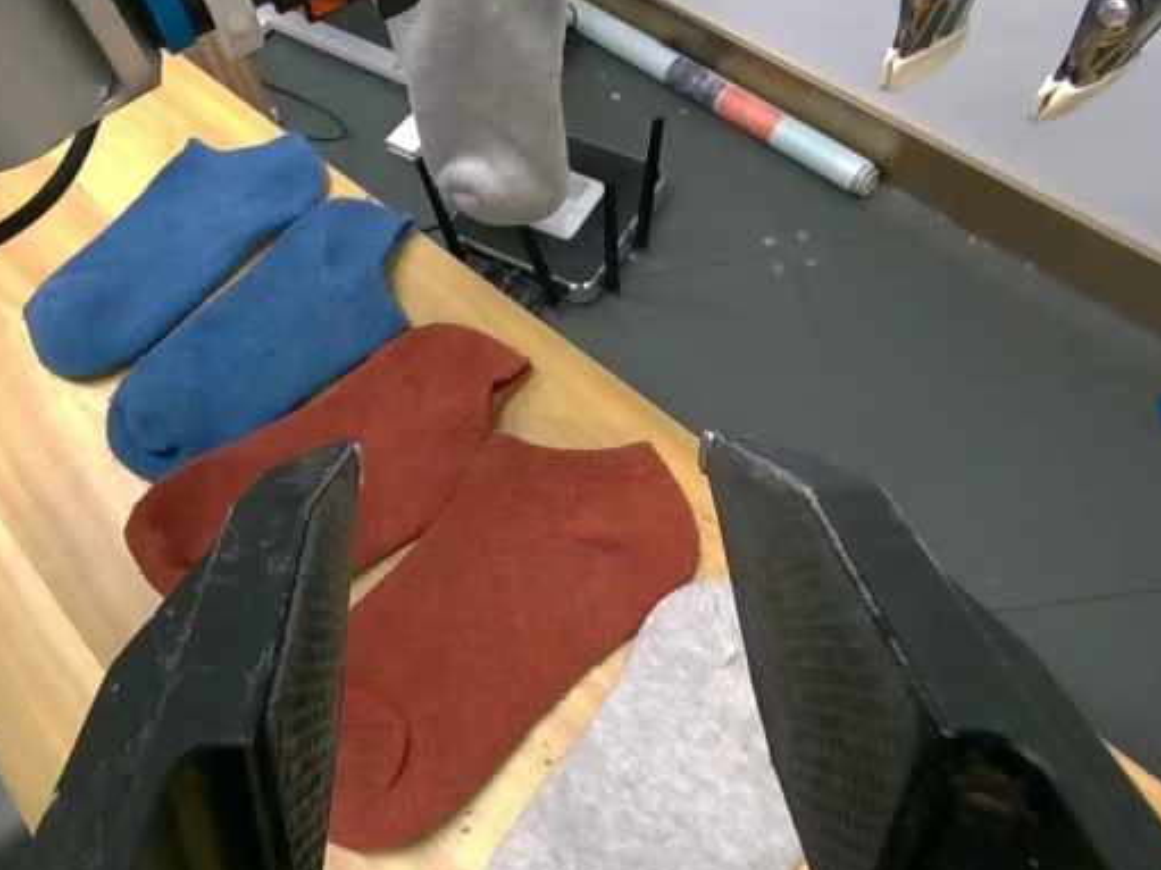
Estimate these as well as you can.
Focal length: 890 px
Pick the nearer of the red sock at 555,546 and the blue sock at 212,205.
The red sock, by the look of it.
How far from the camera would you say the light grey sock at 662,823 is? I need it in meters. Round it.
About 0.31 meters.
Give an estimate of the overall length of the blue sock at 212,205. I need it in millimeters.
That's around 177 millimeters.
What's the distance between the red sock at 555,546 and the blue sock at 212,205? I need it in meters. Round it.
Approximately 0.27 meters.
